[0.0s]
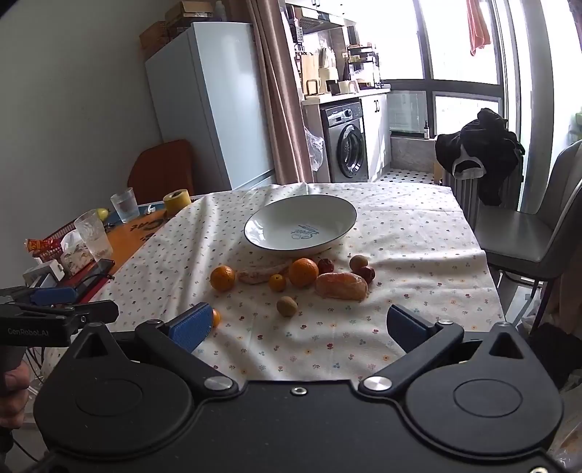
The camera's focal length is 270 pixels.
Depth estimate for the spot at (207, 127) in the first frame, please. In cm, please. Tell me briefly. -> That's 111.9 centimetres.
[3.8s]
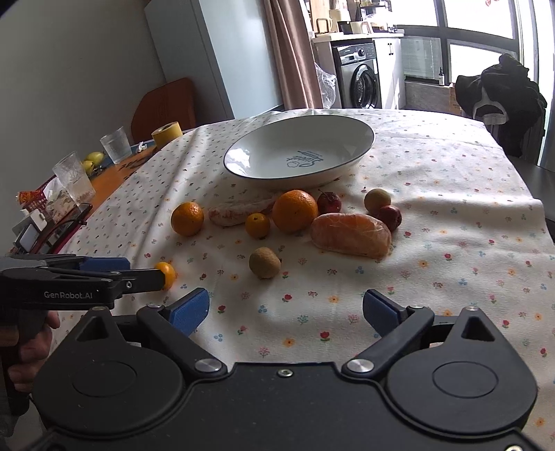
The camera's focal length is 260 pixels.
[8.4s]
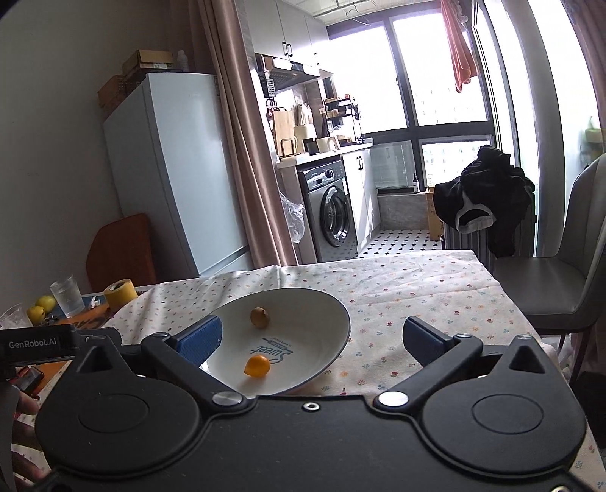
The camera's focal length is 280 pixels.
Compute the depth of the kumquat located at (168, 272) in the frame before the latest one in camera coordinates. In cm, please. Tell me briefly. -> Estimated at 22.5 centimetres.
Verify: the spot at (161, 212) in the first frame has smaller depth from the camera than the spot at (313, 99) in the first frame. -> yes
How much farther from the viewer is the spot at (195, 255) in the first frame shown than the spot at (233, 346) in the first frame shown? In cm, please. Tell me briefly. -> That's about 17.9 centimetres.
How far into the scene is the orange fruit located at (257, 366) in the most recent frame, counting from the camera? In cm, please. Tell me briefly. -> It's 27.9 centimetres away.
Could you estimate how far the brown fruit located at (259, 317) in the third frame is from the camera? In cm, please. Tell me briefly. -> Its depth is about 36.6 centimetres.
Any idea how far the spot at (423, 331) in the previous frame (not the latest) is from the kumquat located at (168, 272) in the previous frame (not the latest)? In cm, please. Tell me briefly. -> Just about 21.9 centimetres.
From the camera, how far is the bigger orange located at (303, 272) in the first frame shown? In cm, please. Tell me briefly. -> Roughly 36.9 centimetres from the viewpoint.
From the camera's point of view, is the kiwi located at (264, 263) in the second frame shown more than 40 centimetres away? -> no
